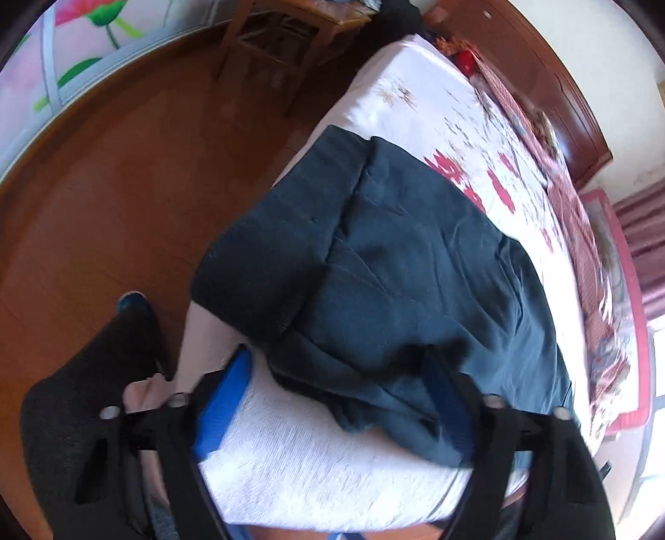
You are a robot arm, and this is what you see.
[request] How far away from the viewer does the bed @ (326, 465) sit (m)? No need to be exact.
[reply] approximately 0.12 m
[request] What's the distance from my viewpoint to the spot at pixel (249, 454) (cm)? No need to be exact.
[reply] approximately 11 cm
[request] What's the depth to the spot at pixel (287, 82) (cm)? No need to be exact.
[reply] approximately 94 cm
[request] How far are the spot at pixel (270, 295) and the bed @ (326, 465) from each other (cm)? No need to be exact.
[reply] approximately 11 cm
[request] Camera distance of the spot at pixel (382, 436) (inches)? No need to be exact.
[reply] approximately 6 in
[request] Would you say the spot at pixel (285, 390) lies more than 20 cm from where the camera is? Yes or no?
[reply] no
